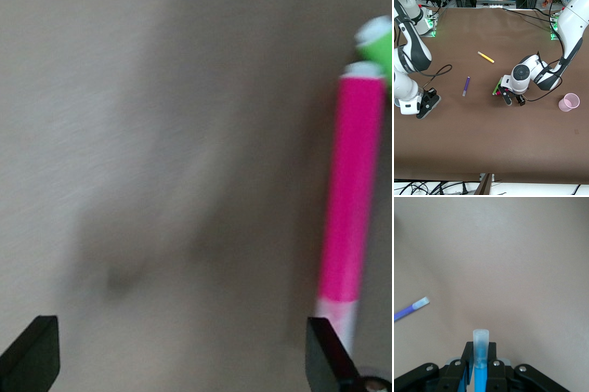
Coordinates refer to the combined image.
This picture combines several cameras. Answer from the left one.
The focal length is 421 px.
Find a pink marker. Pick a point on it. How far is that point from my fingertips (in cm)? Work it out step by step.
Where the fingertips would meet: at (183, 327), depth ≈ 16.4 cm
Pink marker: at (354, 184), depth ≈ 16.6 cm
Forward = object depth - fingertip depth = 16.6 - 16.4 = 0.2 cm
Right of the fingertips ≈ 6.8 cm
Down from the fingertips ≈ -5.6 cm
Total distance = √(forward² + right² + down²) = √(0.2² + 6.8² + (-5.6)²) = 8.8 cm
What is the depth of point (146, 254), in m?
0.179
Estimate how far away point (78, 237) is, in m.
0.178
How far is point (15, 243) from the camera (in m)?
0.178
